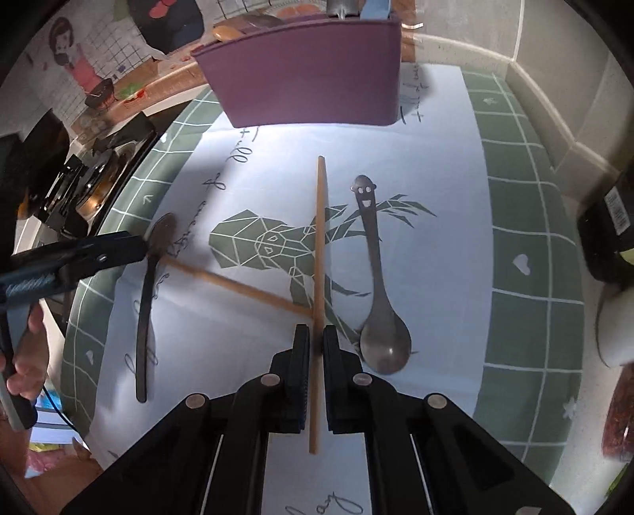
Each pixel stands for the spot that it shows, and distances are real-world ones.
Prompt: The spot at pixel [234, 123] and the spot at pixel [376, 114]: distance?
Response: About 0.153 metres, straight-line.

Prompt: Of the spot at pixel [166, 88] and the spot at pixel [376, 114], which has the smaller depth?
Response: The spot at pixel [376, 114] is nearer.

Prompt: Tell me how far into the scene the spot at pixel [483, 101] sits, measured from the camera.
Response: The spot at pixel [483, 101] sits about 0.173 metres away.

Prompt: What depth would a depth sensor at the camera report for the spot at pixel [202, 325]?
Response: 0.153 metres from the camera.

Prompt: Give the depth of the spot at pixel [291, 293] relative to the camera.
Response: It's roughly 0.150 metres from the lens.

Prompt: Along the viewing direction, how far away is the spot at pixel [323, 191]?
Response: Depth: 0.175 metres.

